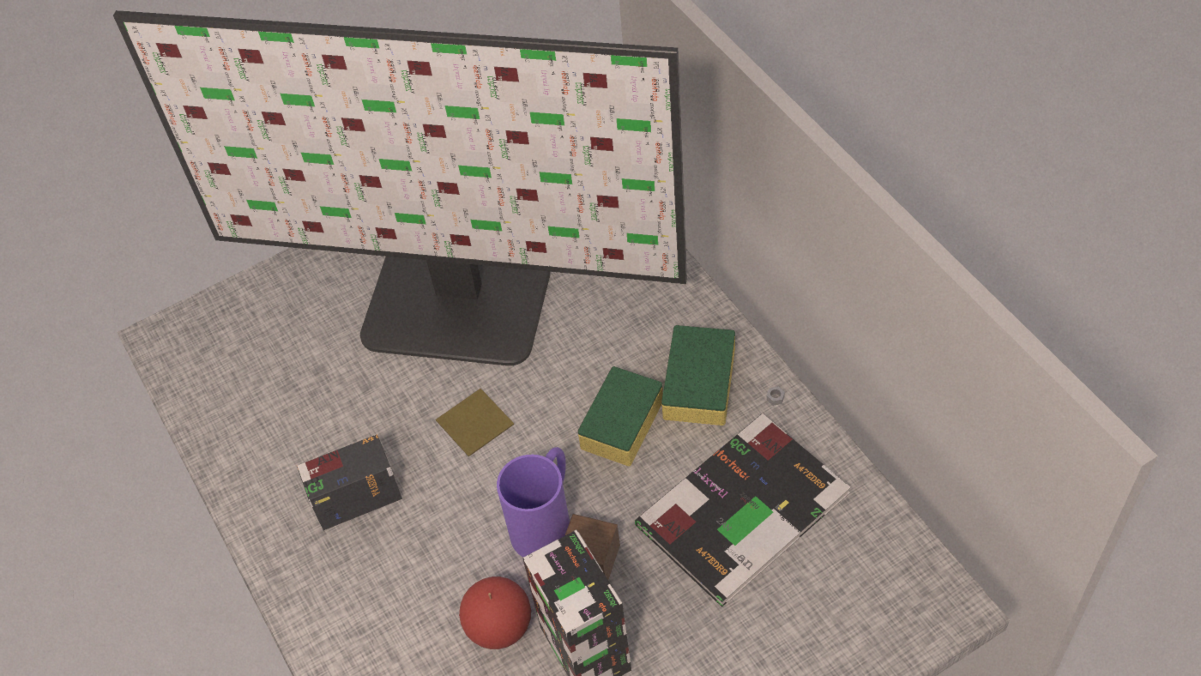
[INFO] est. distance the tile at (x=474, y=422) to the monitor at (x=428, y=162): 0.32 m
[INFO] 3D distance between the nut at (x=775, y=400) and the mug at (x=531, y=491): 0.31 m
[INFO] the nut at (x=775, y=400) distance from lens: 1.68 m
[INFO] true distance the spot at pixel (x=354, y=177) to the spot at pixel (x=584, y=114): 0.31 m
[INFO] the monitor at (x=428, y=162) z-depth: 1.59 m
